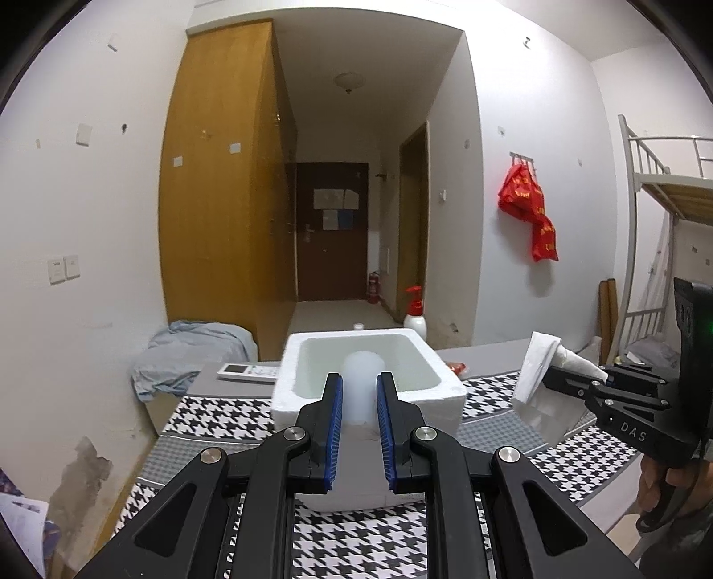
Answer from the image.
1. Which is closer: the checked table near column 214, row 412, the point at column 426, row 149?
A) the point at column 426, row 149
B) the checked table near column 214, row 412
B
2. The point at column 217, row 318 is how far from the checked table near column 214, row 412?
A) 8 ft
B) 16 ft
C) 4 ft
C
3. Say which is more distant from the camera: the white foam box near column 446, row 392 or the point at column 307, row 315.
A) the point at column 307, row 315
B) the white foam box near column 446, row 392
A
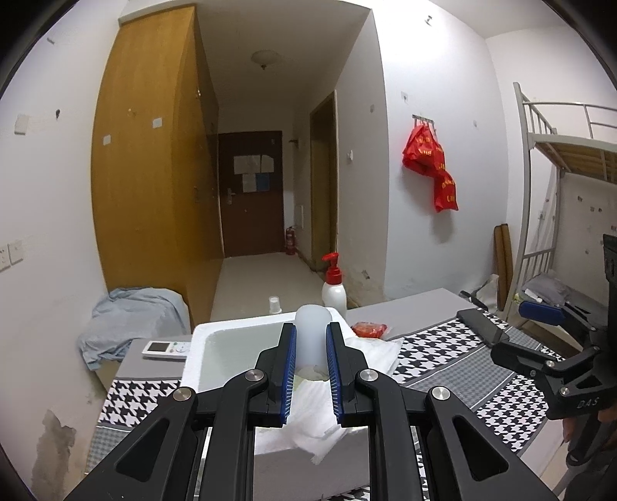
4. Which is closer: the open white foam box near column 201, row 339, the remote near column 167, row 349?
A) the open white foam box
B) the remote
A
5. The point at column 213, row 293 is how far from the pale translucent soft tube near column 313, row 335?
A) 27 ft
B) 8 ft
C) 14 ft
B
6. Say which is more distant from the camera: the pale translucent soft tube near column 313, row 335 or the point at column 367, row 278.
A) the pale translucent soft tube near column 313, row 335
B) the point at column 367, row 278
B
